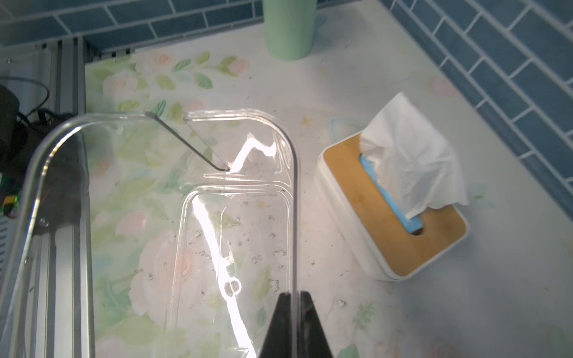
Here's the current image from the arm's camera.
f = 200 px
Query: If the hand sits mid-frame, which side of it, left or right, has more room to spare because of the lid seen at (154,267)?
Result: Right
Query: If the white tissue paper seen at (412,157) were dragged vertically to the bottom of the photo, would the bottom-right quarter contain it?
Result: Yes
